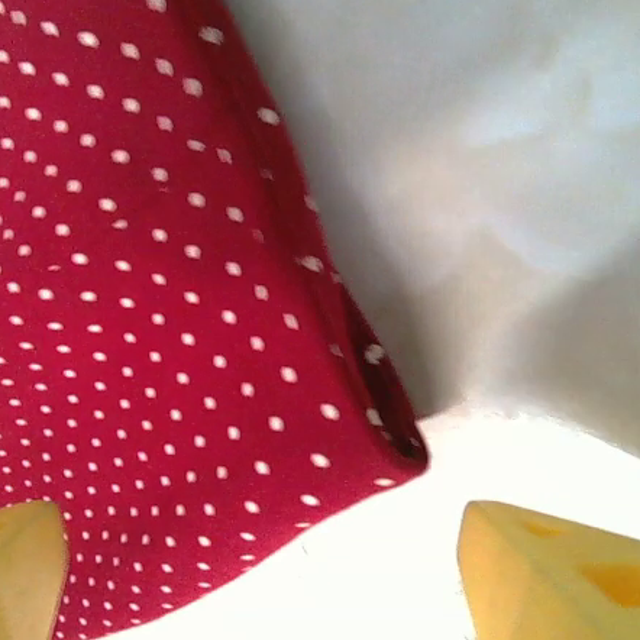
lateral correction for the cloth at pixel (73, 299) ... left by 53 mm
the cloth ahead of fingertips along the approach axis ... 80 mm
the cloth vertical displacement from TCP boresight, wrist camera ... up by 5 mm
